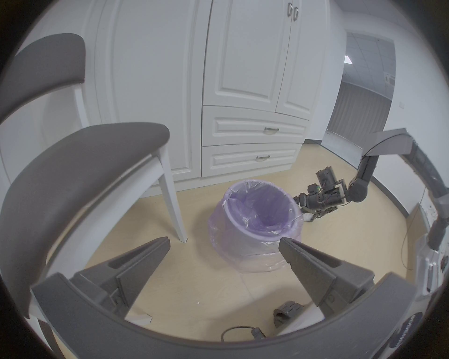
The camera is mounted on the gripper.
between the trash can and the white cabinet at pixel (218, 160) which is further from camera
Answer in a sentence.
It would be the white cabinet.
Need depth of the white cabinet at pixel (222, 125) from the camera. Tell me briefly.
0.52 meters.
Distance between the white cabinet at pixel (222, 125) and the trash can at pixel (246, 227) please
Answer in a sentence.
It's about 0.44 meters.
